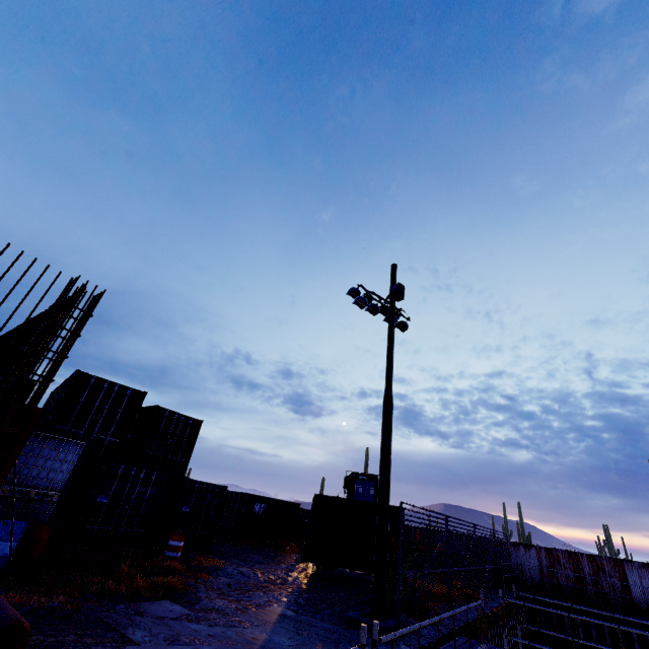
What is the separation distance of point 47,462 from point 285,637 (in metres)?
7.07

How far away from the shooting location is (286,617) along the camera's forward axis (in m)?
7.17

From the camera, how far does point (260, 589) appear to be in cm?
926

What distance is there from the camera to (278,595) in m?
8.79

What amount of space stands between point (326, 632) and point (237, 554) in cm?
1003

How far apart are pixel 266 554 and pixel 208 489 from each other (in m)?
5.47

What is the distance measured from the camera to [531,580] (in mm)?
19047

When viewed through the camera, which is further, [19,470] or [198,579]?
[198,579]

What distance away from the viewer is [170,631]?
547 cm

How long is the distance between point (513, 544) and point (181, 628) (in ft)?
72.6

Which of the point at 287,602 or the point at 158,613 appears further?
the point at 287,602

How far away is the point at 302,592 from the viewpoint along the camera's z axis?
9578 millimetres

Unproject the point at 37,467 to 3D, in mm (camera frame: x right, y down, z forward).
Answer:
(-7129, 3558, 8047)

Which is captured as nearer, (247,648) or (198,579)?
(247,648)

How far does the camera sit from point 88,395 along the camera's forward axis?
37.1 feet

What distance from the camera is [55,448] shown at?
840cm

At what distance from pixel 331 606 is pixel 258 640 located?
367cm

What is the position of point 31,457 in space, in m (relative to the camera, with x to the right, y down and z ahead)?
(-7.23, 3.29, 8.02)

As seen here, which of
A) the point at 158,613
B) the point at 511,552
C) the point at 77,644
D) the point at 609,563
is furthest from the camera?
the point at 511,552

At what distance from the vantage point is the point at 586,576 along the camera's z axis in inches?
652

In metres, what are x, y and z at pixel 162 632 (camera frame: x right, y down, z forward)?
(-2.68, 5.11, 5.38)

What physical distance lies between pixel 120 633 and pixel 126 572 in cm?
297

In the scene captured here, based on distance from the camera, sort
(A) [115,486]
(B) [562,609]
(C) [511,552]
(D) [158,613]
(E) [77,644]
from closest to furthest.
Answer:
(E) [77,644] < (D) [158,613] < (A) [115,486] < (B) [562,609] < (C) [511,552]
